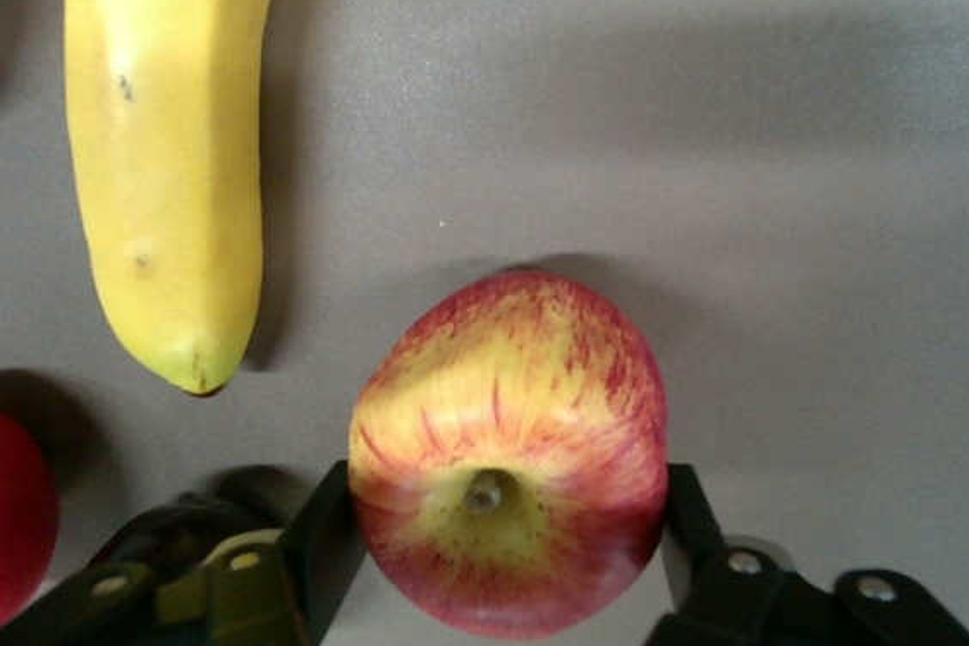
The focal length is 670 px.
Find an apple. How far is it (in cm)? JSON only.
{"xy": [509, 459], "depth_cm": 12.4}
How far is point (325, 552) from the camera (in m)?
0.127
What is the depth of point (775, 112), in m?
0.164
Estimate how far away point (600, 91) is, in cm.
16.6
